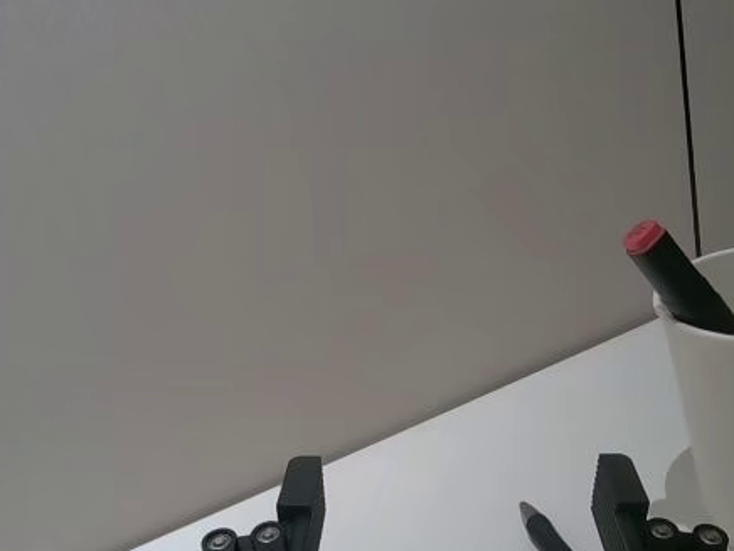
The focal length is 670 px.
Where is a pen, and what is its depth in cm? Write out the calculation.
Pixel: (686, 294)
Opposite edges: (664, 302), (699, 273)
Apparent span = √((699 − 664)² + (302 − 273)²) = 45 px
Physical span ≈ 1.5 cm
Distance from the camera = focal length × physical span / apparent span = 670 × 1.5 / 45 = 22.3 cm
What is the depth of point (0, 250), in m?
0.317
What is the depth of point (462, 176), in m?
0.399
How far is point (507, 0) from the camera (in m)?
0.375
